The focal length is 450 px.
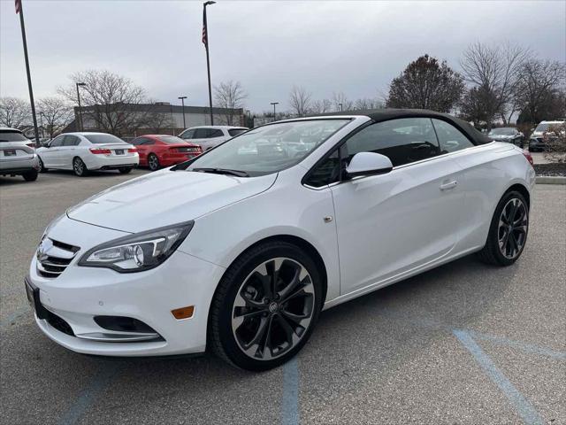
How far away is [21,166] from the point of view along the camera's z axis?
12539 mm

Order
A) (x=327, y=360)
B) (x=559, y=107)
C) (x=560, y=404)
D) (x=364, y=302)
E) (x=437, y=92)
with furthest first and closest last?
(x=437, y=92) > (x=559, y=107) > (x=364, y=302) > (x=327, y=360) > (x=560, y=404)

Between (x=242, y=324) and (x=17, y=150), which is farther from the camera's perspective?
(x=17, y=150)

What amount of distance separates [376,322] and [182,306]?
4.98 feet

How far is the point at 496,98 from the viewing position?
1288 inches

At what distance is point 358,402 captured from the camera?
228cm

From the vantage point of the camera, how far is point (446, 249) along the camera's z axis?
11.6 ft

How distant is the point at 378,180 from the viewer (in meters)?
3.05

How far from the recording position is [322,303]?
283cm

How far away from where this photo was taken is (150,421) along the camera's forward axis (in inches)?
86.9

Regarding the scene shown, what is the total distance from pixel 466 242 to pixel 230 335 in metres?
2.29

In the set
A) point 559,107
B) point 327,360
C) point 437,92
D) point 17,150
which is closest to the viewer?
point 327,360

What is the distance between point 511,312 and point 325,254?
1571mm

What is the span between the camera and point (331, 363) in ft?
8.73

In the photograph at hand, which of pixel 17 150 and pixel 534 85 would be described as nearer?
pixel 17 150

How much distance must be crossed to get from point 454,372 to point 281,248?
1199mm

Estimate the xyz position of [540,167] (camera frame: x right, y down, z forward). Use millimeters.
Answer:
(7246, -1255, 12516)

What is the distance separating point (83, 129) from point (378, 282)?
146ft

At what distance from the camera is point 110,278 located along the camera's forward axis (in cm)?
220

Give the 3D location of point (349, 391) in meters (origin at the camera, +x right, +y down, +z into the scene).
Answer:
(0.36, 0.95, 2.37)

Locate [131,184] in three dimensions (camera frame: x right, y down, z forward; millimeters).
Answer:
(-1124, -206, 3299)

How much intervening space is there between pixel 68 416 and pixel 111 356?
0.39 metres

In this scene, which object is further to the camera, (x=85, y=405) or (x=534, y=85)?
(x=534, y=85)
